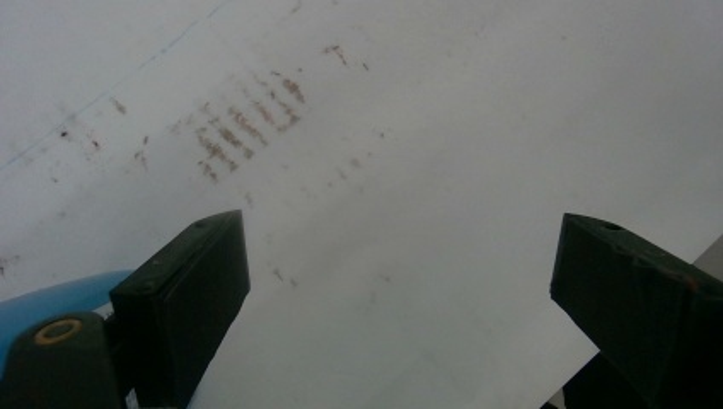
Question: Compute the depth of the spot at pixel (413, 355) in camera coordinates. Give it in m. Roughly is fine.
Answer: 0.22 m.

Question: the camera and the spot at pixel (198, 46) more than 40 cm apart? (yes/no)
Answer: No.

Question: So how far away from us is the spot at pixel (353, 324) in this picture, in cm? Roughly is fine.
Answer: Around 21 cm.

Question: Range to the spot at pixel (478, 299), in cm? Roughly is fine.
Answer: The spot at pixel (478, 299) sits about 22 cm away.

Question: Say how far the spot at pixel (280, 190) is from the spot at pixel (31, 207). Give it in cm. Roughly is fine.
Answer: They're about 13 cm apart.

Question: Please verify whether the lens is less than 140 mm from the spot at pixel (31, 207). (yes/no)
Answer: No.

